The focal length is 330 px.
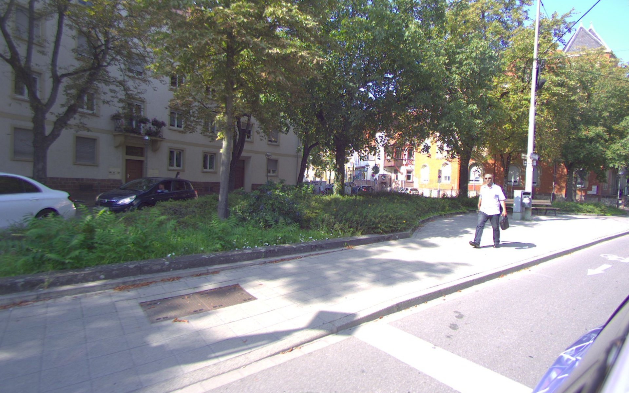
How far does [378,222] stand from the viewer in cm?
798

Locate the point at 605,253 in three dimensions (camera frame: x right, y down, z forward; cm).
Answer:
(718, 142, 790)

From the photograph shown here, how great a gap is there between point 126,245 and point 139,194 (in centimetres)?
687

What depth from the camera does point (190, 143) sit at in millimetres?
26255

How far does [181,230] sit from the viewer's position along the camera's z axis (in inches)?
267

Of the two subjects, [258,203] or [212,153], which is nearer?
[258,203]

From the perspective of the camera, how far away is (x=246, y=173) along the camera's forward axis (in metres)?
30.9

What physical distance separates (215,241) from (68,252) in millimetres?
2052

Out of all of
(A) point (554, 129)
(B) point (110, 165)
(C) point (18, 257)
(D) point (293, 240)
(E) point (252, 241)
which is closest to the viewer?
(C) point (18, 257)

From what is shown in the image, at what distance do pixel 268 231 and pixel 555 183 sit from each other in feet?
140

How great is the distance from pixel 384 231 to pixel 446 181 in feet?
123

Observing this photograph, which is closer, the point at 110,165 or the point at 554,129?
the point at 554,129

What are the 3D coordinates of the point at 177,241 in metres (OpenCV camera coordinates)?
(-2.27, 0.80, 5.53)

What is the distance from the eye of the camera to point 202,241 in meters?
5.77

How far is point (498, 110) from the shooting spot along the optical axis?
15527 millimetres

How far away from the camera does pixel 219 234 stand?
18.7 ft

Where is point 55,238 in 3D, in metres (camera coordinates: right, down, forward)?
(-3.29, 0.57, 4.20)

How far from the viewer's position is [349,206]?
9982 mm

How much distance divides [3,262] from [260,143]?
1095 inches

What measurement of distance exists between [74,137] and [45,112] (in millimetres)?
4952

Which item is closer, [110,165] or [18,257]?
[18,257]

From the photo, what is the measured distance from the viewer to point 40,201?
735 centimetres

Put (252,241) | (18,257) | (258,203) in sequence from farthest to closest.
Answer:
1. (258,203)
2. (252,241)
3. (18,257)
